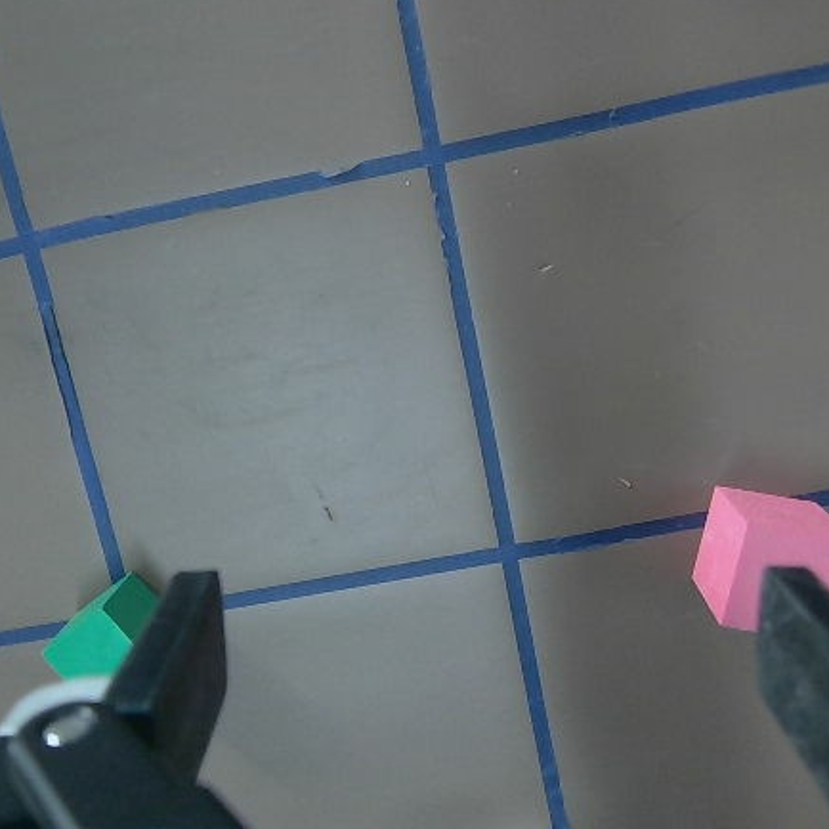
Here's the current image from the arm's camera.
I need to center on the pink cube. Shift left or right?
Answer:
Right.
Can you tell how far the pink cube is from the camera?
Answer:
459 millimeters.
